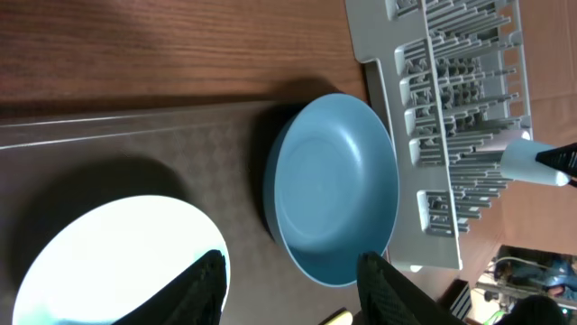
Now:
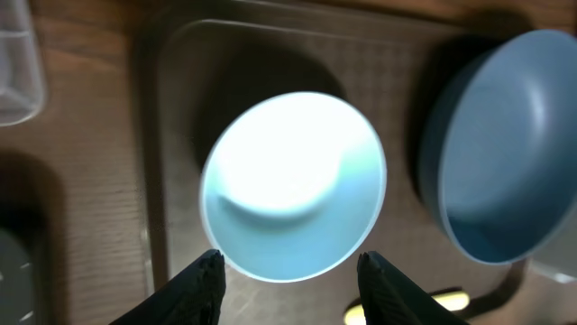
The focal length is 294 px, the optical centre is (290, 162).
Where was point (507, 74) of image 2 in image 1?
[321, 125]
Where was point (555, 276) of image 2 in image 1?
[410, 268]
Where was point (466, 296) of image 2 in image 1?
[350, 314]
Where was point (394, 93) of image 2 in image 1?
[229, 164]
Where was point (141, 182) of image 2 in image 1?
out of view
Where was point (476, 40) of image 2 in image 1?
[288, 105]
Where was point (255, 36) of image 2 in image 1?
[66, 150]
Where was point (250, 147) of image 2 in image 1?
[85, 258]
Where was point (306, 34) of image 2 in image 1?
[125, 135]
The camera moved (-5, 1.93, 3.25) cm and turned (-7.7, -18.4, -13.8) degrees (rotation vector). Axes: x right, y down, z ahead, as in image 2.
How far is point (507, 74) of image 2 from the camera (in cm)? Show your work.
In image 1: (321, 125)
Lens distortion: small
With the camera's turn undone = (321, 125) rotated by (7.7, 18.4, 13.8) degrees = (439, 100)
Parallax in x = 439 - 507 = -68 px
Pixels from centre = 439 - 290 = 149 px
Depth = (focal length * move right - pixels from centre * move ahead) / parallax = (294 * (-5) - 149 * 3.25) / (-68) = (-1470 - 484.25) / (-68) = -1954.25 / (-68) = 28.7 cm
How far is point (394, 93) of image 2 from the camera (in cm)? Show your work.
In image 1: (229, 164)
Lens distortion: small
With the camera's turn undone = (229, 164) rotated by (7.7, 18.4, 13.8) degrees = (330, 121)
Parallax in x = 330 - 394 = -64 px
Pixels from centre = 330 - 290 = 40 px
Depth = (focal length * move right - pixels from centre * move ahead) / parallax = (294 * (-5) - 40 * 3.25) / (-64) = (-1470 - 130) / (-64) = -1600 / (-64) = 25.0 cm
